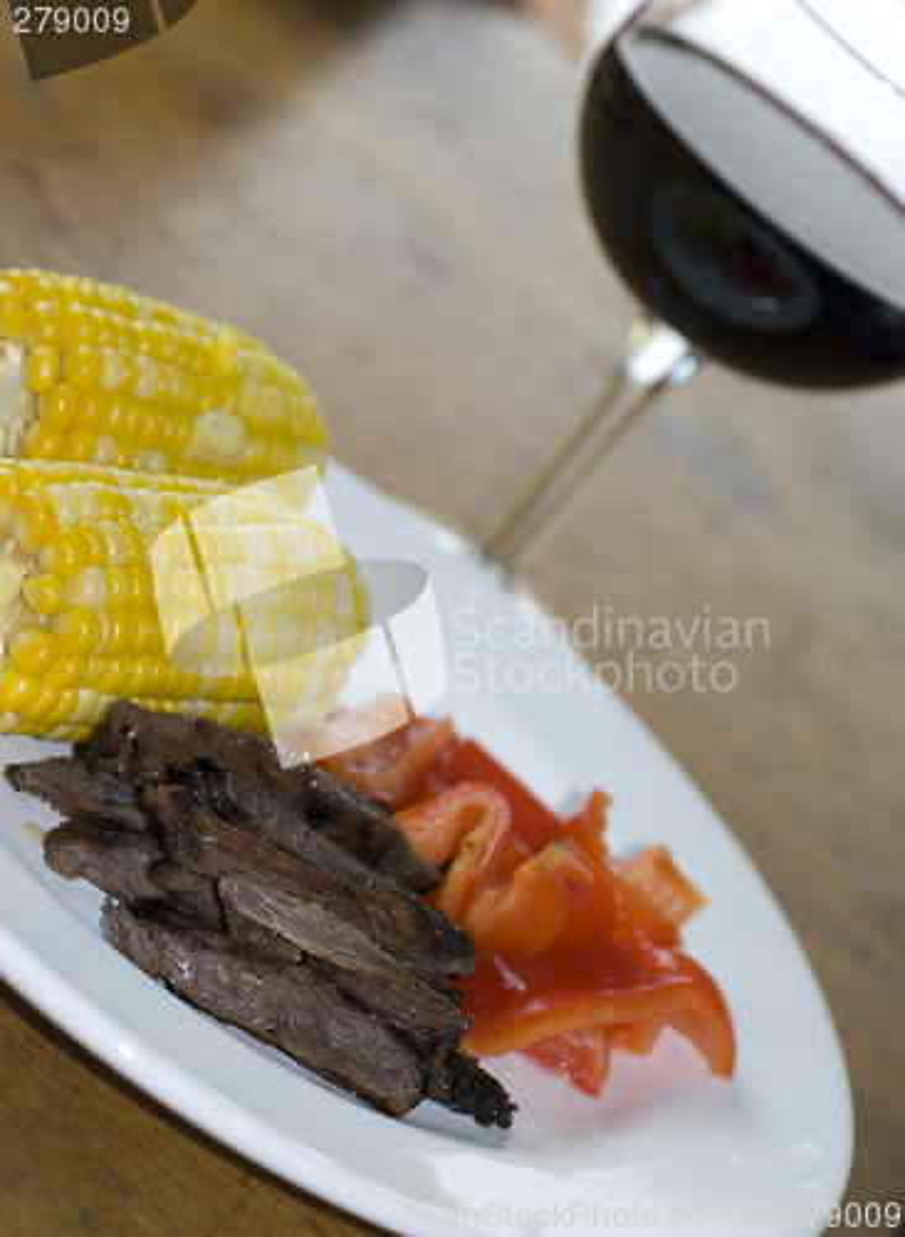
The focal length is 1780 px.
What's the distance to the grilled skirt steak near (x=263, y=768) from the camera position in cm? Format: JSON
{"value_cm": 33.4}

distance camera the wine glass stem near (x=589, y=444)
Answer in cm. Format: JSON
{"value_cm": 49.7}

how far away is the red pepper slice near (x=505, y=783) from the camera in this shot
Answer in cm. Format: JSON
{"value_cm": 40.1}

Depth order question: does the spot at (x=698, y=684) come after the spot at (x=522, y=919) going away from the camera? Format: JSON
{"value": true}

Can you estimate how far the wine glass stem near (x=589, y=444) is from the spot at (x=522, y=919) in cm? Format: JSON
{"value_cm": 17.5}

